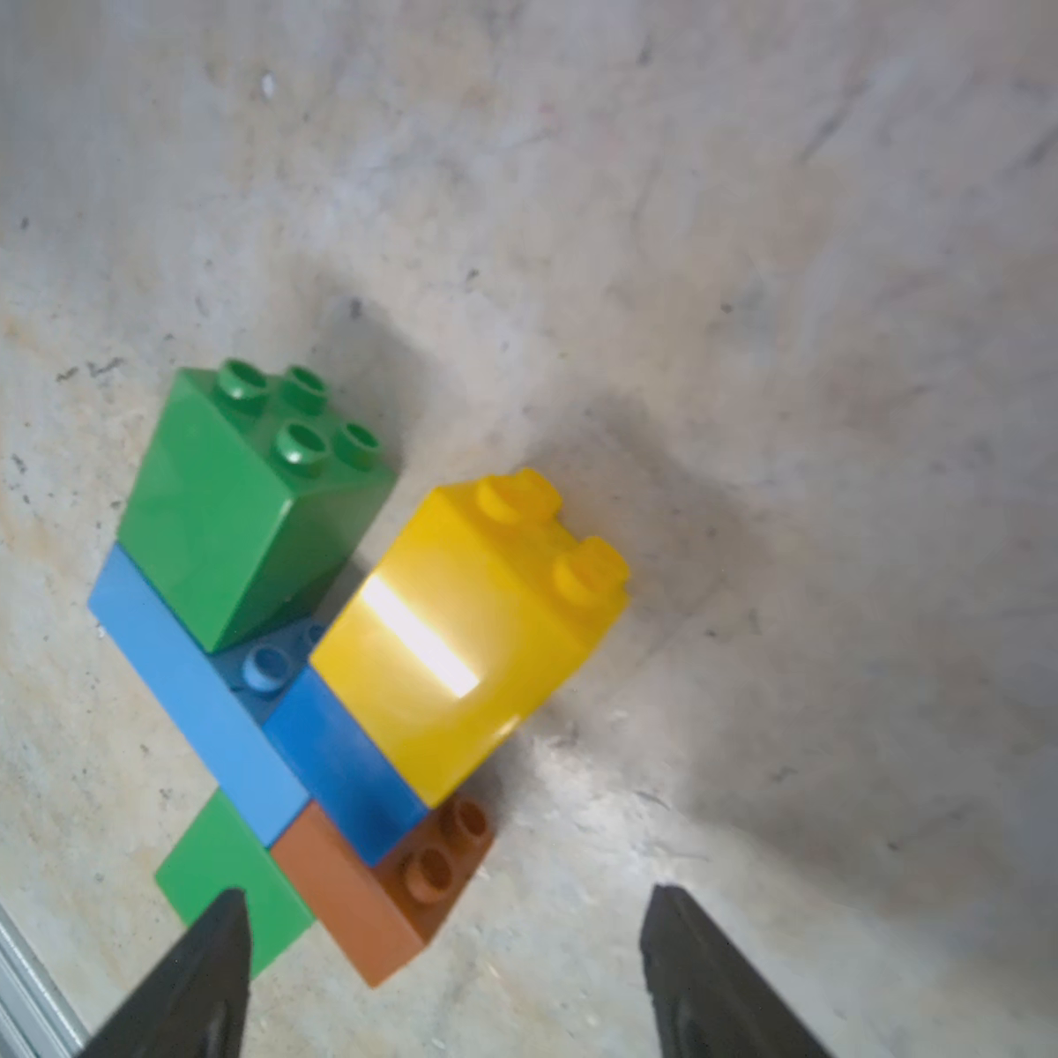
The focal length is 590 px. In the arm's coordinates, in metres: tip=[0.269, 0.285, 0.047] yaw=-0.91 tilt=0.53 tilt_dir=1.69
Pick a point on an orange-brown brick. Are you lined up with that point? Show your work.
Orange-brown brick: pixel (381, 909)
Going straight down, the gripper lands at: (530, 794)
Error right in the picture ~ -0.015 m
Error up in the picture ~ -0.006 m
Picture right, in the arm's axes = (cos(yaw), sin(yaw)) = (cos(-0.91), sin(-0.91)) = (0.614, -0.790)
Picture up, in the arm's axes = (-sin(yaw), cos(yaw)) = (0.790, 0.614)
Move = error right * picture right + error up * picture up = -0.015 * (0.614, -0.790) + (-0.006) * (0.790, 0.614) = (-0.014, 0.008) m
Goal = tip + move = (0.269, 0.285) + (-0.014, 0.008) = (0.255, 0.293) m
Length of the move = sqrt((-0.014)**2 + 0.008**2) = 0.016 m
Lined up (within 0.02 m)? 0.016 < 0.02, so yes
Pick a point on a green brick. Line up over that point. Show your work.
Green brick: pixel (264, 479)
Going straight down, the gripper lands at: (530, 794)
Error right in the picture ~ -0.036 m
Error up in the picture ~ 0.061 m
Picture right, in the arm's axes = (cos(yaw), sin(yaw)) = (cos(-0.91), sin(-0.91)) = (0.614, -0.790)
Picture up, in the arm's axes = (-sin(yaw), cos(yaw)) = (0.790, 0.614)
Move = error right * picture right + error up * picture up = -0.036 * (0.614, -0.790) + 0.061 * (0.790, 0.614) = (0.026, 0.066) m
Goal = tip + move = (0.269, 0.285) + (0.026, 0.066) = (0.295, 0.351) m
Length of the move = sqrt(0.026**2 + 0.066**2) = 0.071 m
Already lined up (within 0.02 m)? 0.071 >= 0.02, so no
